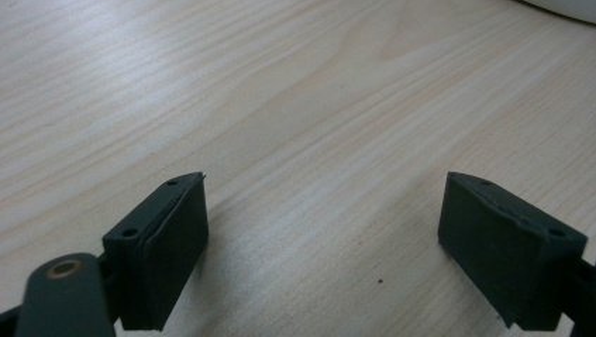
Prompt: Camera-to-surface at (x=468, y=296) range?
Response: From where the picture was taken, the surface at (x=468, y=296) is about 9.7 cm away.

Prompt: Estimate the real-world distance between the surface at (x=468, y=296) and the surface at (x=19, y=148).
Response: As the crow flies, the surface at (x=468, y=296) to the surface at (x=19, y=148) is 17.5 cm.

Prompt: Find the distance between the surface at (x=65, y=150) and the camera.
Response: The surface at (x=65, y=150) appears at a camera distance of 12.2 cm.

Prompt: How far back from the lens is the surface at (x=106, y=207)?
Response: In this image, the depth of the surface at (x=106, y=207) is roughly 11.0 cm.

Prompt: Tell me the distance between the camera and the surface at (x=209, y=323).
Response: In this image, the depth of the surface at (x=209, y=323) is roughly 9.3 cm.

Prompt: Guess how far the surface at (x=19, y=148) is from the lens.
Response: The surface at (x=19, y=148) has a depth from the camera of 12.2 cm.

